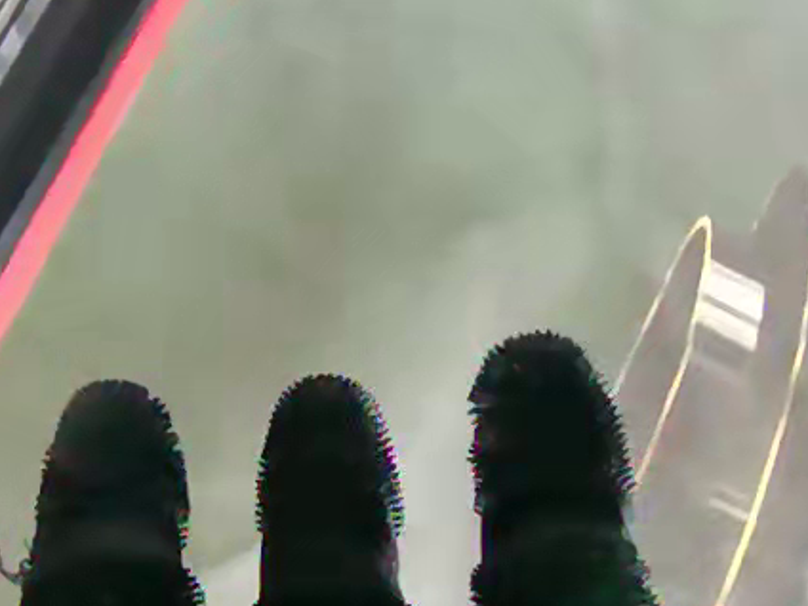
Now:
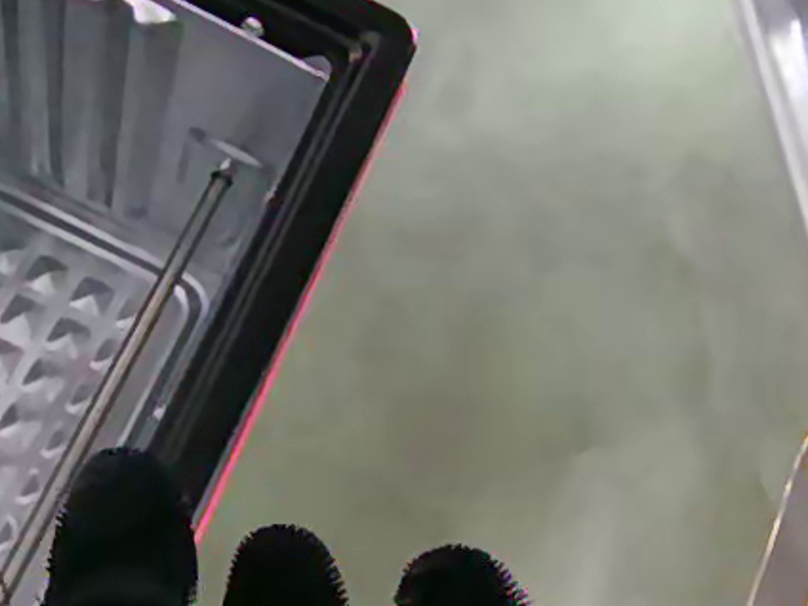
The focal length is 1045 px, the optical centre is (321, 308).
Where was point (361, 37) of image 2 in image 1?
out of view
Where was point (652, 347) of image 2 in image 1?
[553, 131]
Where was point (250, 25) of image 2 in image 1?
out of view
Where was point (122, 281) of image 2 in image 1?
out of view
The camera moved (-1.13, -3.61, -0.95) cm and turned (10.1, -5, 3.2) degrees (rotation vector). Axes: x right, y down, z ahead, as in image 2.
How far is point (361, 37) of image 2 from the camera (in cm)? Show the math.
In image 1: out of view, so can't triangulate
Depth by eye ≈ 30.1 cm
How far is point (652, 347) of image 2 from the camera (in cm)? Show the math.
In image 1: (553, 131)
Lens distortion: small
Without the rotation = (553, 131) rotated by (-10.1, 5, -3.2) degrees = (641, 300)
Disparity in y = 300 - 347 = -47 px
Pixels from centre = 300 - 308 = -8 px
Depth = (focal length * move down - pixels from centre * move ahead) / disparity = (1045 * (-3.61) - (-8) * (-0.95)) / (-47) = (-3772.45 - 7.6) / (-47) = -3780.05 / (-47) = 80.4 cm
